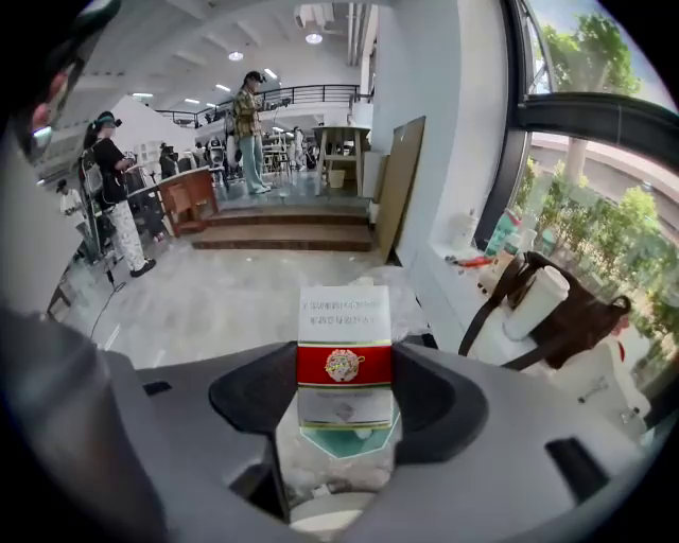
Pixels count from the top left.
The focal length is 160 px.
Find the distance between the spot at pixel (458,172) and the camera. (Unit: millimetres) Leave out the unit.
486
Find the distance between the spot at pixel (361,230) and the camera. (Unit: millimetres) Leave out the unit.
1424
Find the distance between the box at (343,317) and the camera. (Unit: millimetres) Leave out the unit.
90
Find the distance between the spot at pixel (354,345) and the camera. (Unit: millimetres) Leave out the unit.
84
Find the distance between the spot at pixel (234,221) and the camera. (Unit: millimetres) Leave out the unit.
1433
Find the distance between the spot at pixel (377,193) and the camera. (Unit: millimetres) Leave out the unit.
1508
